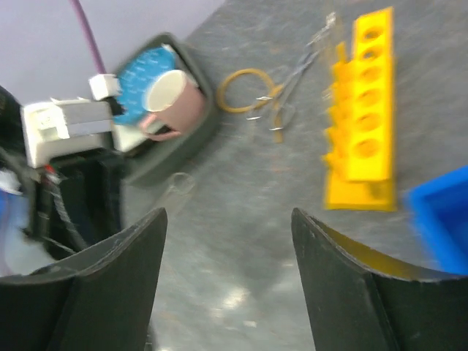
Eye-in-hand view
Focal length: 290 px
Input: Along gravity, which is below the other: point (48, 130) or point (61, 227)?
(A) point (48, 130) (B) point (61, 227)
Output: (B) point (61, 227)
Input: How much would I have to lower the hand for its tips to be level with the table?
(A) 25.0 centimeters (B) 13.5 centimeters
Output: (A) 25.0 centimeters
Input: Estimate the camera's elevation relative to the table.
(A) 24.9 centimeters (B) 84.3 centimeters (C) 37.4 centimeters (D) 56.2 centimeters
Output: (C) 37.4 centimeters
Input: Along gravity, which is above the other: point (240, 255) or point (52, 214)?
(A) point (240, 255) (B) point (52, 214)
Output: (B) point (52, 214)
